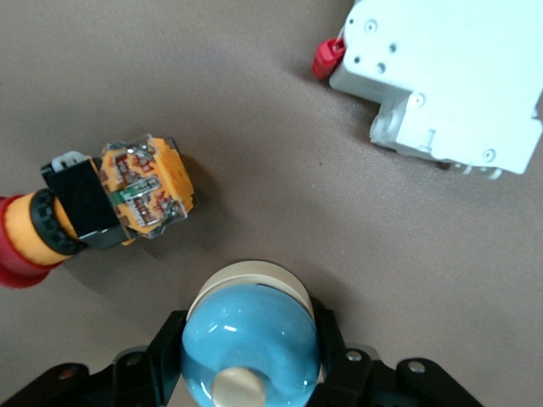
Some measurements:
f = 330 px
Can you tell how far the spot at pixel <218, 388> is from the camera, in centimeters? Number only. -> 11.5
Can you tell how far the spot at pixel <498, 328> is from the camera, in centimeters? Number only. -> 15.0
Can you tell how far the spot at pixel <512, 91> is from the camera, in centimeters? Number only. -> 9.8
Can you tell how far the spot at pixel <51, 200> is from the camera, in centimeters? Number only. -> 11.9
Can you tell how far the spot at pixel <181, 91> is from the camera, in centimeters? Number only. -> 13.5
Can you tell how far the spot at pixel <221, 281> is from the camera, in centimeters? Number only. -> 13.9
